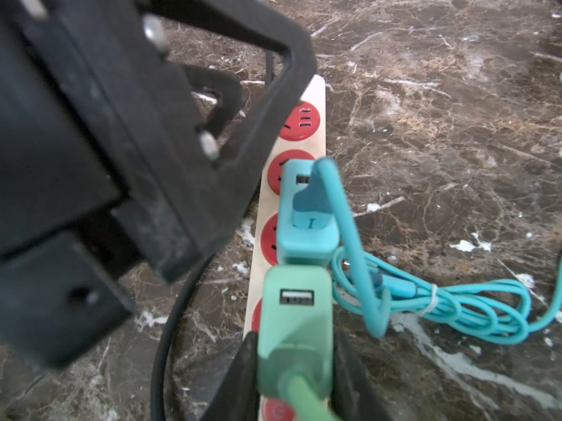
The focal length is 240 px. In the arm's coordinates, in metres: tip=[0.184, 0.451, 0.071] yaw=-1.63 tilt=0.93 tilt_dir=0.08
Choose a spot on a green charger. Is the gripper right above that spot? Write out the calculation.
Green charger: at (296, 313)
Spot straight below the gripper: (296, 343)
Gap right in the picture ≈ 0.004 m
Gap up in the picture ≈ 0.009 m
Picture right, in the arm's axes = (cos(yaw), sin(yaw)) = (cos(-1.63), sin(-1.63)) = (-0.059, -0.998)
Picture up, in the arm's axes = (-sin(yaw), cos(yaw)) = (0.998, -0.059)
Move = gap right · picture right + gap up · picture up = 0.004 · (-0.059, -0.998) + 0.009 · (0.998, -0.059) = (0.009, -0.005) m
Goal = tip + move = (0.184, 0.451) + (0.009, -0.005) = (0.193, 0.446) m
Length of the move = √(0.009² + (-0.005)²) = 0.010 m
Lined up (within 0.02 m)? 0.010 < 0.02, so yes
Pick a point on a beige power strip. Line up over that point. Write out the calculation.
Beige power strip: at (314, 105)
Spot straight below the gripper: (296, 343)
Gap right in the picture ≈ 0.009 m
Gap up in the picture ≈ 0.156 m
Picture right, in the arm's axes = (cos(yaw), sin(yaw)) = (cos(-1.63), sin(-1.63)) = (-0.059, -0.998)
Picture up, in the arm's axes = (-sin(yaw), cos(yaw)) = (0.998, -0.059)
Move = gap right · picture right + gap up · picture up = 0.009 · (-0.059, -0.998) + 0.156 · (0.998, -0.059) = (0.155, -0.018) m
Goal = tip + move = (0.184, 0.451) + (0.155, -0.018) = (0.339, 0.433) m
Length of the move = √(0.155² + (-0.018)²) = 0.156 m
Already lined up (within 0.02 m)? 0.156 ≥ 0.02, so no
